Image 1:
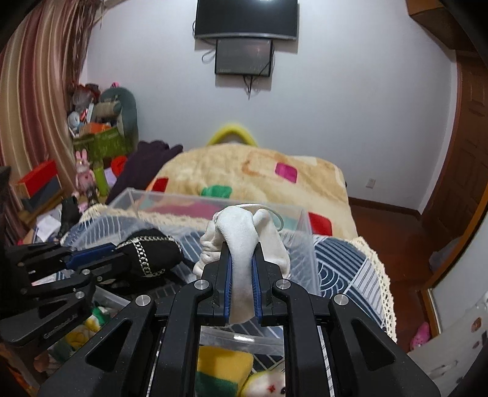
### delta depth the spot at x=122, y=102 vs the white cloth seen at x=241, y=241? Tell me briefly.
Roughly 111 centimetres farther from the camera.

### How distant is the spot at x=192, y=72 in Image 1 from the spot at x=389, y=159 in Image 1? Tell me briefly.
approx 180 centimetres

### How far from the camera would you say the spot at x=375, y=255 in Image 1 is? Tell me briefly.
24 centimetres from the camera.

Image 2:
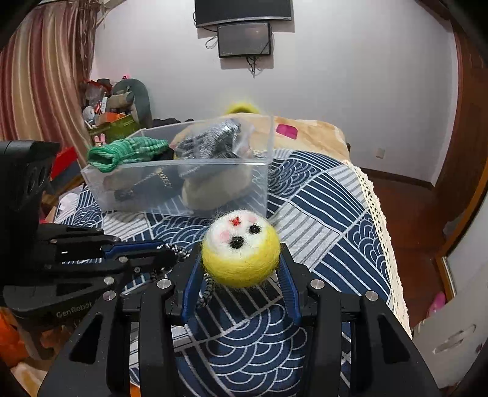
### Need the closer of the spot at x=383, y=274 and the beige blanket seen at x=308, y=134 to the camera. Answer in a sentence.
The spot at x=383, y=274 is closer.

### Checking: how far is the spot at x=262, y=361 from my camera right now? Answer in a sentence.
That's 9 centimetres.

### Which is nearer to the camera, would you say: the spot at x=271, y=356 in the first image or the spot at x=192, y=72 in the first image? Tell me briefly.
The spot at x=271, y=356 in the first image.

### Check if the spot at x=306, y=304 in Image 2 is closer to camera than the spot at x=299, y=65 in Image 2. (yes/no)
yes

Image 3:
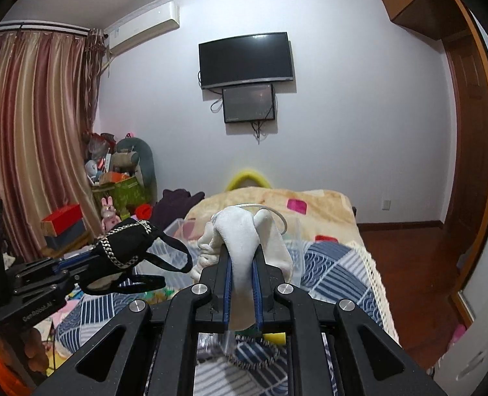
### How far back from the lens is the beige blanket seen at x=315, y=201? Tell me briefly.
Roughly 84 centimetres.

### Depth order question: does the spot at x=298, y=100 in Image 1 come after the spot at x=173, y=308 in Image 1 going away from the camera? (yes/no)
yes

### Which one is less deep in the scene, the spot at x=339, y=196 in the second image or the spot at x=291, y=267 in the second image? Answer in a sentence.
That would be the spot at x=291, y=267 in the second image.

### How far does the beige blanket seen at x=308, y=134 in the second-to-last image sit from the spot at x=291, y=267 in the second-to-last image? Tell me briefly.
Roughly 71 centimetres in a straight line.

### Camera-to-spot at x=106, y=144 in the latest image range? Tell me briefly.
Roughly 161 centimetres from the viewpoint.

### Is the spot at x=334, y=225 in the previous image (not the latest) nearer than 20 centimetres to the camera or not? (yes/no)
yes

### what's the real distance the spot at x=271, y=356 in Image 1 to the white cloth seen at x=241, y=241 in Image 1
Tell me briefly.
approx 13 centimetres

